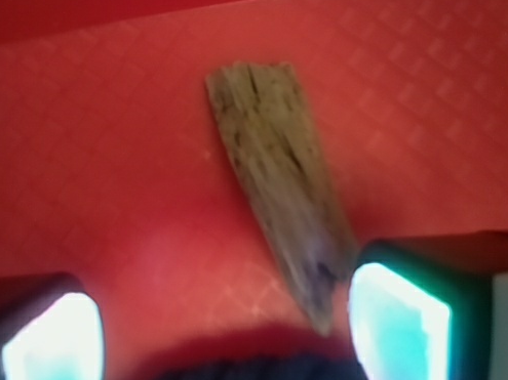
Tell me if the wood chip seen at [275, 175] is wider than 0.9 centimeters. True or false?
True
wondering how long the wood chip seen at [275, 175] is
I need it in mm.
62 millimeters
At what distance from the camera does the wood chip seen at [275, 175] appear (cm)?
7.5 centimeters
